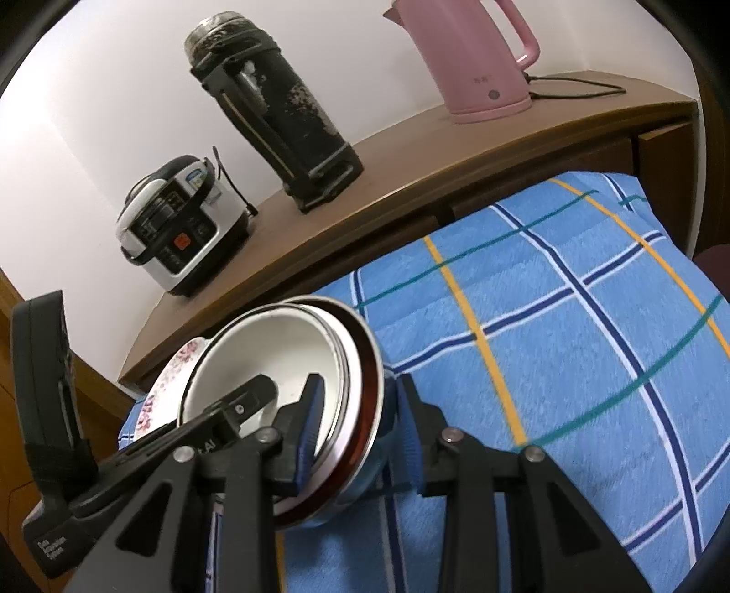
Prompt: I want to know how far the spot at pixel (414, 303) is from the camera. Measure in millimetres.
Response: 212 millimetres

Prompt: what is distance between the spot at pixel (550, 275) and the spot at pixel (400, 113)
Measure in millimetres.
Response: 553 millimetres

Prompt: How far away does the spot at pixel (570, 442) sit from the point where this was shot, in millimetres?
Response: 96 millimetres

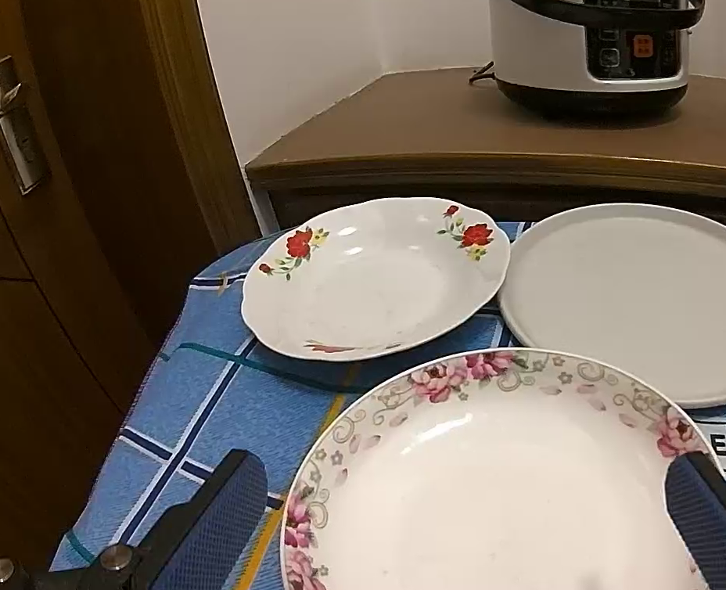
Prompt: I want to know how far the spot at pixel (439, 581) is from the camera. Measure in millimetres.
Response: 160 millimetres

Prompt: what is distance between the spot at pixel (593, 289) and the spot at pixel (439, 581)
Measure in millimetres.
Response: 202 millimetres

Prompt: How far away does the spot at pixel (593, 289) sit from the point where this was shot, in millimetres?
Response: 276 millimetres

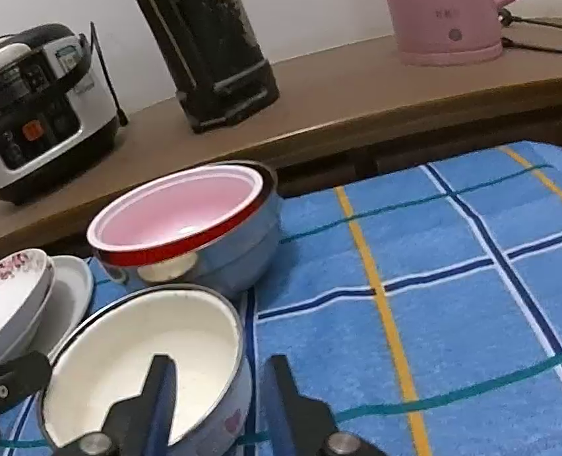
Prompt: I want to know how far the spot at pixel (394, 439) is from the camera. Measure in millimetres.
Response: 149 millimetres

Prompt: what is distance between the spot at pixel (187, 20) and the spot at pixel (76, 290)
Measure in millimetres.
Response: 280 millimetres

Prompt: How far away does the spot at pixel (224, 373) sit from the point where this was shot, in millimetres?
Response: 177 millimetres

